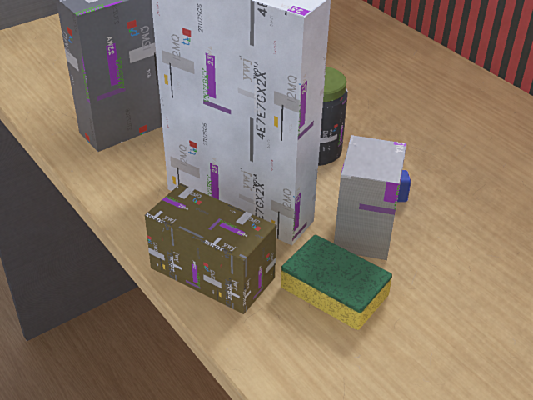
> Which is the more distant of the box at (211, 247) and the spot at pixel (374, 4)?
The spot at pixel (374, 4)
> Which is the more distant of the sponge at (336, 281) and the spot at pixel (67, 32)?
The spot at pixel (67, 32)
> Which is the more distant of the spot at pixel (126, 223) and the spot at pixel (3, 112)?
The spot at pixel (3, 112)
